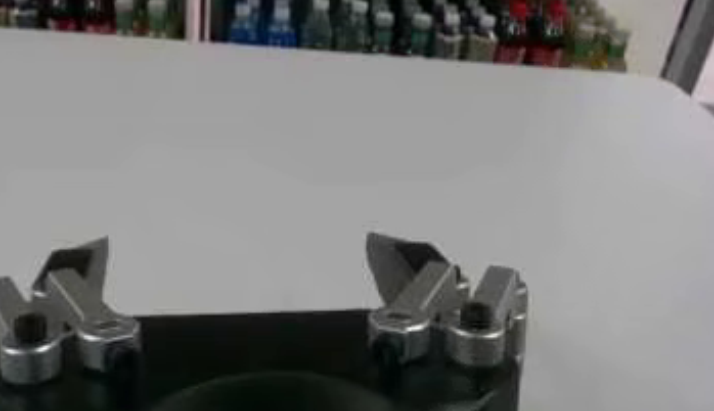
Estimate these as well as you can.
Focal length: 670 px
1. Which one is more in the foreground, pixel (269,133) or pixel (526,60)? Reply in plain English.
Pixel (269,133) is closest.
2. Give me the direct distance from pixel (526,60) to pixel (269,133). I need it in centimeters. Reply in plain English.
Looks like 111cm.
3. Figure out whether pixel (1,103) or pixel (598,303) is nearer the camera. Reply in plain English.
Pixel (598,303) is nearer.
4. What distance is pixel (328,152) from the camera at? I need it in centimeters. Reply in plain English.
Close to 45cm.
